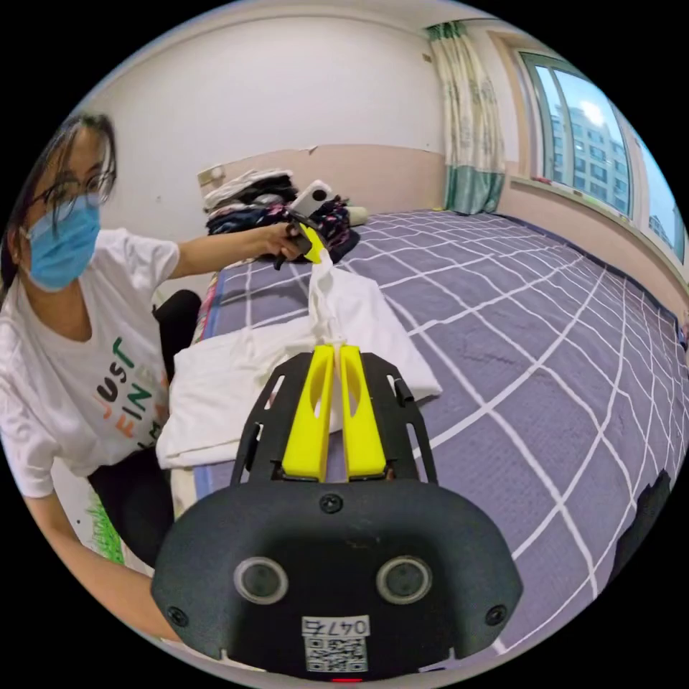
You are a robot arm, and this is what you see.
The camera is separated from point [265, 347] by 47.5cm.
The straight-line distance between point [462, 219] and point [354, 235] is 133.3cm.
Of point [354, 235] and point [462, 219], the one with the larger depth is point [462, 219].
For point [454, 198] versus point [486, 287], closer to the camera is point [486, 287].
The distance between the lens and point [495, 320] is 47.7cm.
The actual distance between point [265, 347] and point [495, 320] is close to 63.1cm.
